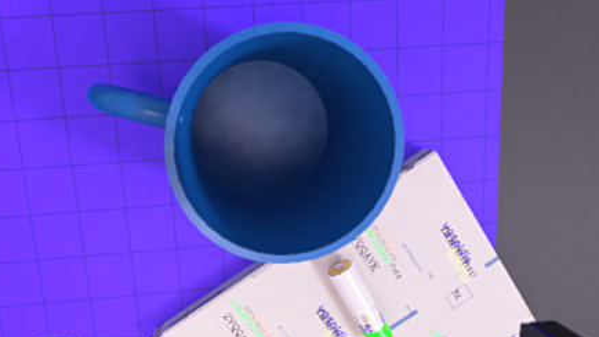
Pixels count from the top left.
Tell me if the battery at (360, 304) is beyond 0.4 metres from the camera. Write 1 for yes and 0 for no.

0

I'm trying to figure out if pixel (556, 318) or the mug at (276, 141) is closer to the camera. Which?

mug at (276, 141)

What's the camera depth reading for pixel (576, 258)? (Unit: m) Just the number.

0.288

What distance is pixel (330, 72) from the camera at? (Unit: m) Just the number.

0.188

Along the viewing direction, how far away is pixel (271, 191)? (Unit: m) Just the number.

0.244

